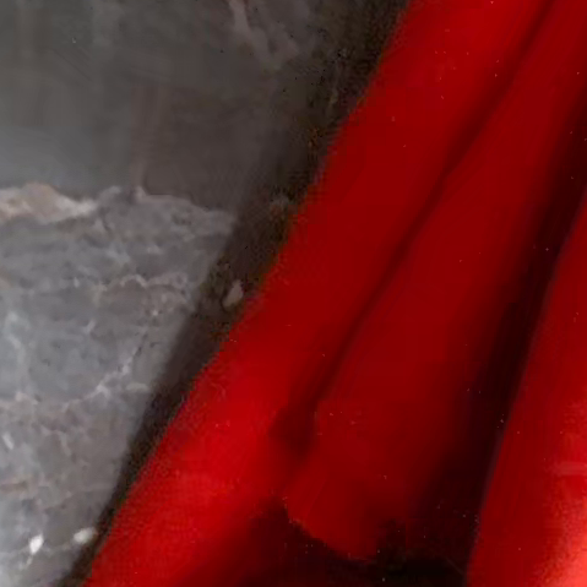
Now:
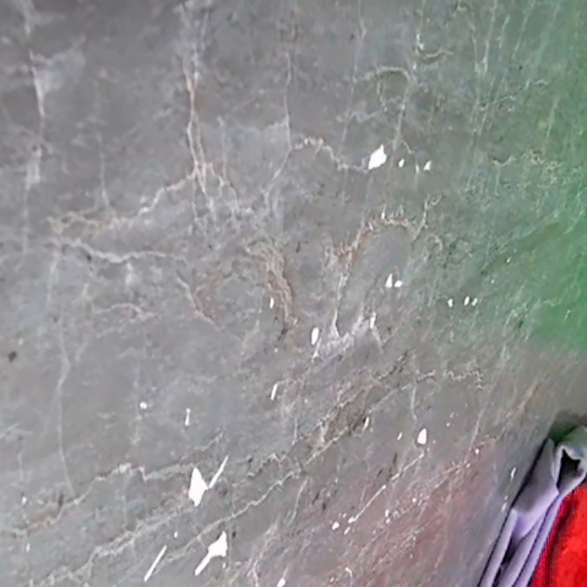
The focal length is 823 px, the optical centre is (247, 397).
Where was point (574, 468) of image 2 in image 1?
out of view
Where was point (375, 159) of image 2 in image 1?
out of view
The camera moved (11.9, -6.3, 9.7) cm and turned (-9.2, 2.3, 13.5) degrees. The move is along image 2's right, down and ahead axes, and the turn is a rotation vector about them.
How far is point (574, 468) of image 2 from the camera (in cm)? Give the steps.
In image 1: out of view, so can't triangulate
Depth ~ 46.2 cm
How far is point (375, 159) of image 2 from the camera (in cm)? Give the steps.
In image 1: out of view, so can't triangulate
Depth ~ 17.6 cm
